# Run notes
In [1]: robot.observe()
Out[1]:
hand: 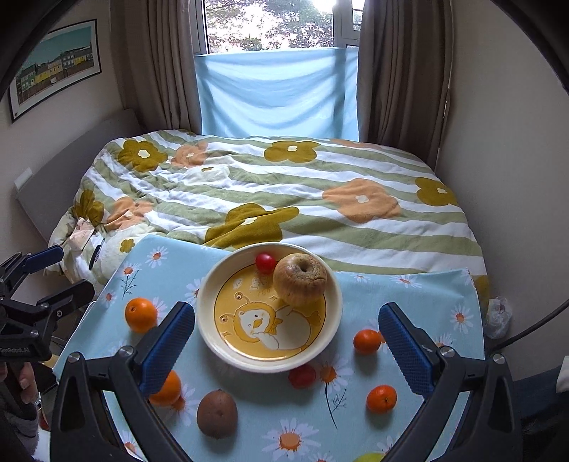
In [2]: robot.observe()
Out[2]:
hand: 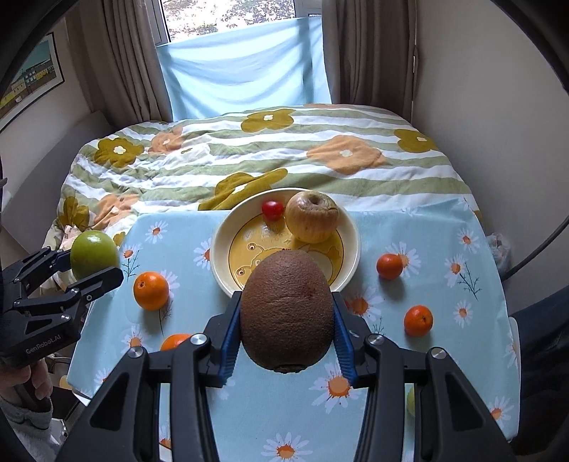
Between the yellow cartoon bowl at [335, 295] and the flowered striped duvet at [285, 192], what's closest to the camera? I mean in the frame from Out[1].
The yellow cartoon bowl
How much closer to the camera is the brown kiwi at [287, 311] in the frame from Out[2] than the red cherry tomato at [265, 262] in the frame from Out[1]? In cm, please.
24 cm
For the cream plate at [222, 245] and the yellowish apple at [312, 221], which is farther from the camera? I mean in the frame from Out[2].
The cream plate
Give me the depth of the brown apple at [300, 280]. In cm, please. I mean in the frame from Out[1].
26 cm
